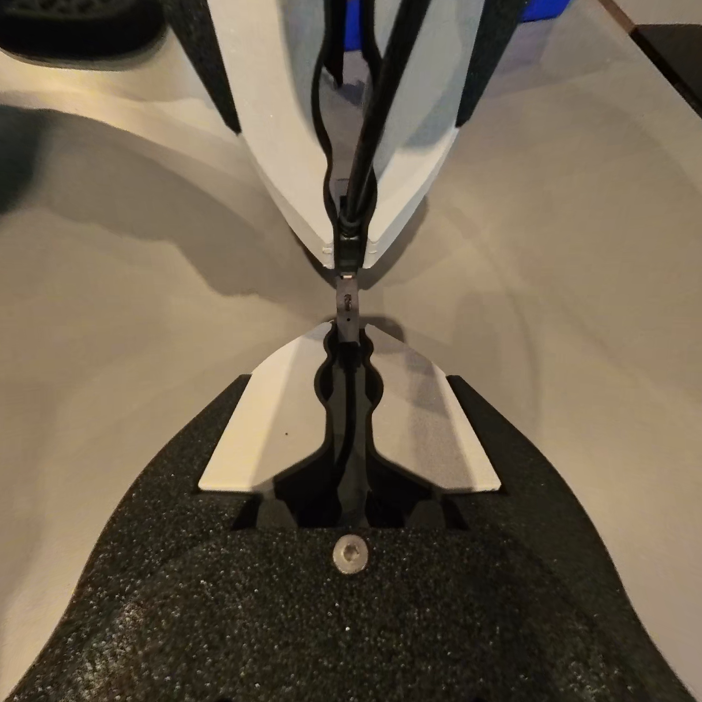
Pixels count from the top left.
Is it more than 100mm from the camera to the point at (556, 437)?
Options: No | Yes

Yes

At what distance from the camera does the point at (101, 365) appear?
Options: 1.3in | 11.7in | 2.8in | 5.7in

5.7in

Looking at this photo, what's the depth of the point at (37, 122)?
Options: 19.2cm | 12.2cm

19.2cm

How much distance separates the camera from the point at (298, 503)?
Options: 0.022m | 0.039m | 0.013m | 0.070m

0.070m

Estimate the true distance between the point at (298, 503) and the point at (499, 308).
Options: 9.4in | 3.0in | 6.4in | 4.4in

6.4in

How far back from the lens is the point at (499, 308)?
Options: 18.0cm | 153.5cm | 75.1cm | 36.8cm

18.0cm

